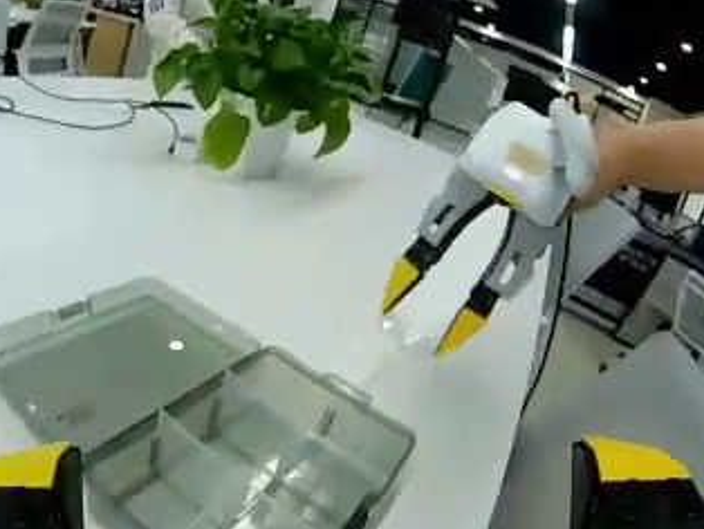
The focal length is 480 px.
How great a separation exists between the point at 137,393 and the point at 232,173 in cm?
50.5

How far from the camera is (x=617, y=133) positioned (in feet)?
1.08

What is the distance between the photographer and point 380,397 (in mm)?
370

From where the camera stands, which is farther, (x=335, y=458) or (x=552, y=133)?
(x=335, y=458)

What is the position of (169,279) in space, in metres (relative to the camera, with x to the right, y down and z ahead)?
(-0.165, 0.014, 0.407)

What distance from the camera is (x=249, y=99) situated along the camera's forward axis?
2.099 feet

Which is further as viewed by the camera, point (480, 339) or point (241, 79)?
point (241, 79)

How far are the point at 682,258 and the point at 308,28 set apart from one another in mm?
2742

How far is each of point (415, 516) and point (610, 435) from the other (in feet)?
0.50

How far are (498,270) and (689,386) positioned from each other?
170 millimetres

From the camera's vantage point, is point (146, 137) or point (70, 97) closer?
point (146, 137)

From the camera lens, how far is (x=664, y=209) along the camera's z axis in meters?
2.89

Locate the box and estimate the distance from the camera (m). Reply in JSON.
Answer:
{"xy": [247, 458], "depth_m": 0.268}

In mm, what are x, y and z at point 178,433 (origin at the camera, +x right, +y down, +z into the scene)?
(-84, 84, 210)

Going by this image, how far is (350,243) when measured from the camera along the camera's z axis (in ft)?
2.08

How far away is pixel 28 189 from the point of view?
0.44 meters

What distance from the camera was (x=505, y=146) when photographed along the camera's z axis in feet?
0.87

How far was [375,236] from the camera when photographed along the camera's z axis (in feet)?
2.26
